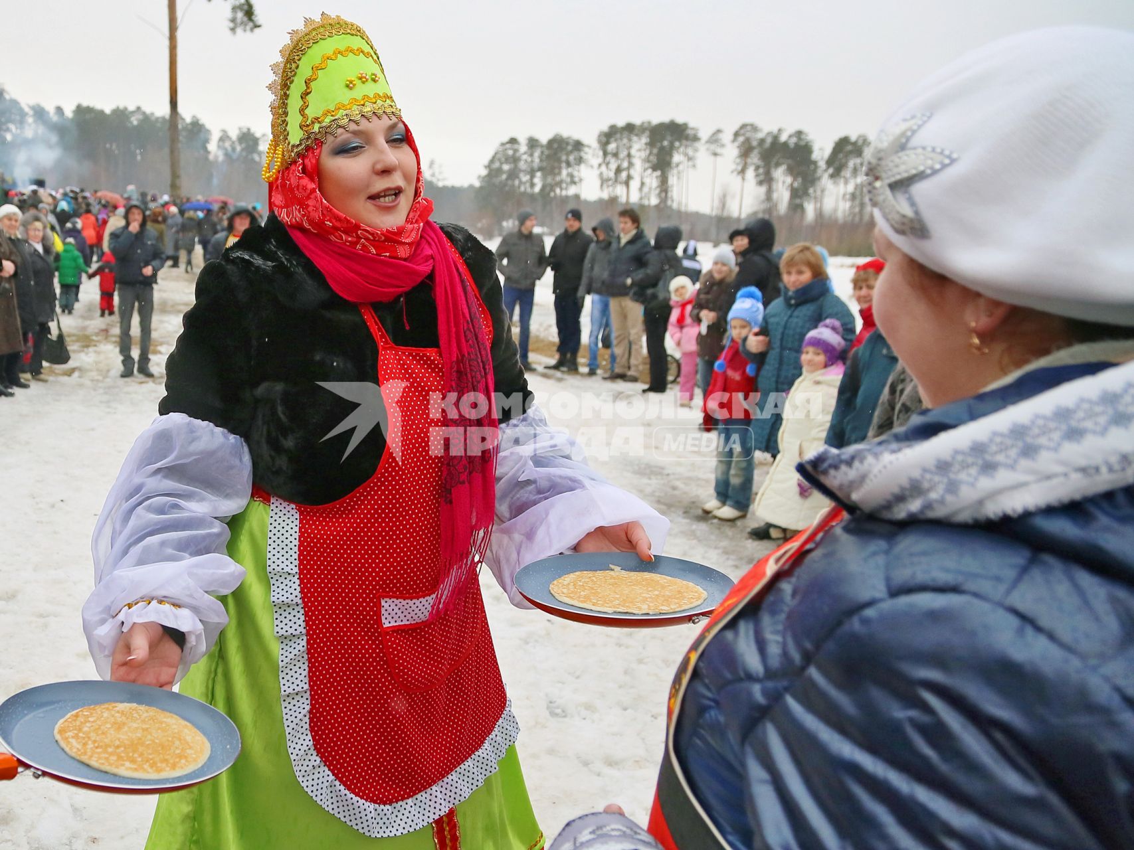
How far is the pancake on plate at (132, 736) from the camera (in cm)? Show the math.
Edge pixels: (54, 727), (209, 755)
Real size ≈ 23.7 cm
Apparent size = √((209 - 54)² + (755 - 727)²) = 158 px
Focal length ≈ 840 px
Depth = focal length × real size / apparent size = 840 × 23.7 / 158 = 126.0 cm
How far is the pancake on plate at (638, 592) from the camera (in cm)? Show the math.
Edge pixels: (549, 586), (707, 595)
Real size ≈ 31.8 cm
Apparent size = √((707 - 549)² + (595 - 586)²) = 158 px
Depth = focal length × real size / apparent size = 840 × 31.8 / 158 = 169.1 cm
